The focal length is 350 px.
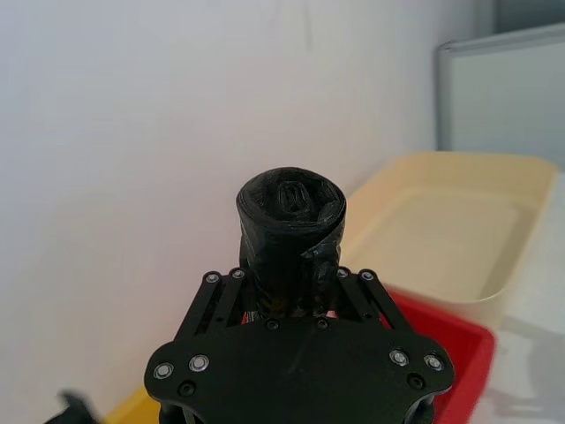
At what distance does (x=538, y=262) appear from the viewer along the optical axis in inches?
17.80

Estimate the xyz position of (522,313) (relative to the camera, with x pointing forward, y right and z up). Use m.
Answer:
(0.394, 0.273, -0.111)

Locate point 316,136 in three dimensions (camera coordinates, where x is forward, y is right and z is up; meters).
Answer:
(0.562, 0.054, 0.128)

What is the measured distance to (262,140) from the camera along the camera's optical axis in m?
0.482

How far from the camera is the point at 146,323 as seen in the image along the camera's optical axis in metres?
0.405

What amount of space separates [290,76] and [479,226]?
368 millimetres

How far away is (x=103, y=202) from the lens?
1.139 ft

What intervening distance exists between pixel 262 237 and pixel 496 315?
332 mm

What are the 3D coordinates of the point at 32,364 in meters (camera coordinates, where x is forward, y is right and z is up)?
(0.328, -0.239, -0.141)

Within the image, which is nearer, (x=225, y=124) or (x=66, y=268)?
(x=66, y=268)

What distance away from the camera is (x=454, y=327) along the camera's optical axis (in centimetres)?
32.0

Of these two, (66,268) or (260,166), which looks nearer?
(66,268)

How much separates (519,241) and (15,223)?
59.4 centimetres

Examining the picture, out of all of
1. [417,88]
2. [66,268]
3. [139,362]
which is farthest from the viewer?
[417,88]

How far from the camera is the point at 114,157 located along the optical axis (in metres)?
0.346

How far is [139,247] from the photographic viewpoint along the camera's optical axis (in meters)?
0.383

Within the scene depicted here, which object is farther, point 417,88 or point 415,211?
point 417,88

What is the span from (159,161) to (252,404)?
13.27 inches

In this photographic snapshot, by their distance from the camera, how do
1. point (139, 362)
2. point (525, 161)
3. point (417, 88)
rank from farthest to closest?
point (417, 88), point (525, 161), point (139, 362)

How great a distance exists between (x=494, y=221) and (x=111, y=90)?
552 millimetres

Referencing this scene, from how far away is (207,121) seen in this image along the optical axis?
41.5cm

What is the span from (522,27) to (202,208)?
3.376 ft

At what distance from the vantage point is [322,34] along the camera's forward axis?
53.1 cm
